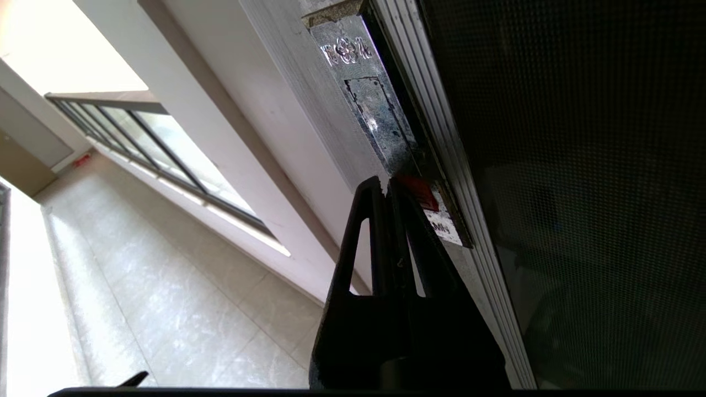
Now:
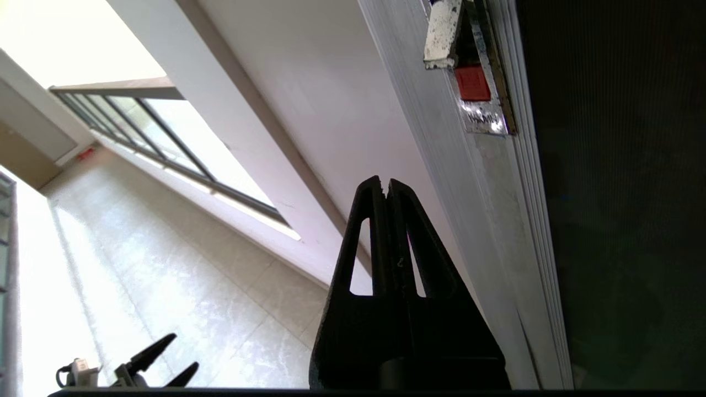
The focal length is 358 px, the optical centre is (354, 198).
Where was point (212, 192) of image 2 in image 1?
[204, 203]
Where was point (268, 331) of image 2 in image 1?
[259, 347]
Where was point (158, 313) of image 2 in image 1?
[148, 326]
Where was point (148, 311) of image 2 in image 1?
[139, 324]
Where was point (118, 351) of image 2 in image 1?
[107, 365]
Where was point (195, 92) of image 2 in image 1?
[179, 110]
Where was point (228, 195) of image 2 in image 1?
[219, 207]
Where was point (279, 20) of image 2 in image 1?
[256, 45]
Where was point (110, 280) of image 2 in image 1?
[101, 290]
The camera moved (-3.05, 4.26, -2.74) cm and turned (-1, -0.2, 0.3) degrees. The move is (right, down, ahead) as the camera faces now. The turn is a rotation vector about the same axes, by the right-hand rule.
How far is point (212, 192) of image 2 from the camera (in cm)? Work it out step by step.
Match in image 1: (204, 203)
Lens distortion: small
Without the rotation = (204, 203) rotated by (1, 0.2, -0.3) degrees = (205, 198)
Disparity in x = 205 - 212 = -7 px, too small to triangulate
Depth ≈ 226.0 cm
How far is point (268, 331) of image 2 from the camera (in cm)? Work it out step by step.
Match in image 1: (259, 347)
Lens distortion: small
Without the rotation = (259, 347) rotated by (1, 0.2, -0.3) degrees = (262, 340)
Disparity in y = 340 - 331 = 9 px, too small to triangulate
Depth ≈ 198.0 cm
